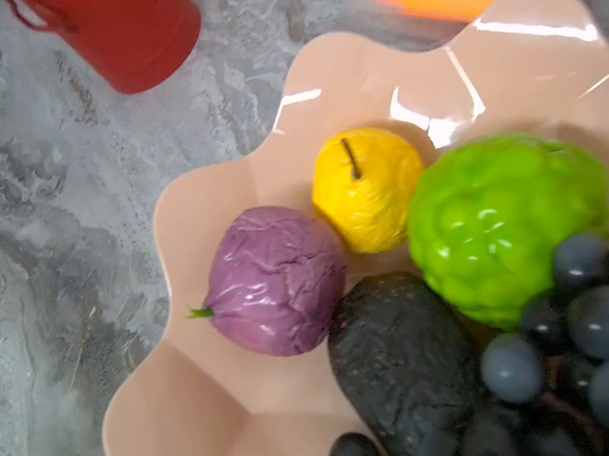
- Which direction, right or left from the camera's perspective, does the bumpy green ball @ (511, 193) travel if someone pushes it directly away from the purple ball @ (276, 283)? Return JSON.
- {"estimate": "right"}
- To approach the dark avocado @ (401, 347) from the side facing the purple ball @ (276, 283), do I come in from the right or left, in the camera view? Return JSON.
- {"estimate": "left"}
